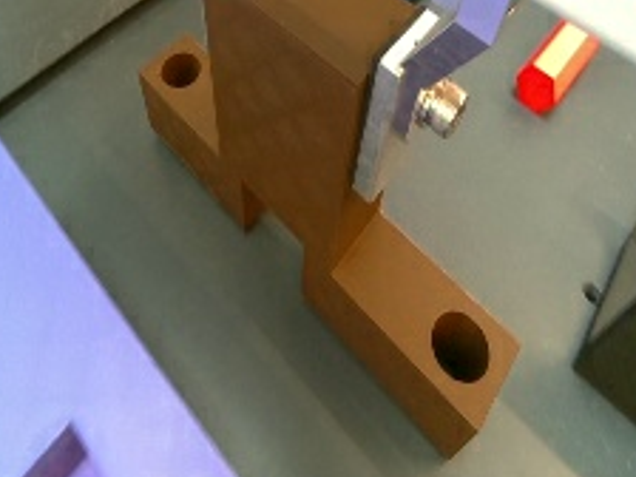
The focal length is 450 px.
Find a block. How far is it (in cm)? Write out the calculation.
Location: (543, 80)
Opposite edges: (535, 54), (572, 80)
Size in the image = sqrt((572 - 535)^2 + (80 - 54)^2) = 45 px
Physical size ≈ 2.3 cm
Distance = focal length * physical size / size in the image = 450 * 2.3 / 45 = 23.0 cm
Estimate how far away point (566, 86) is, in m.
0.238
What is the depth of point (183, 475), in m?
0.112
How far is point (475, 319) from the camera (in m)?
0.171
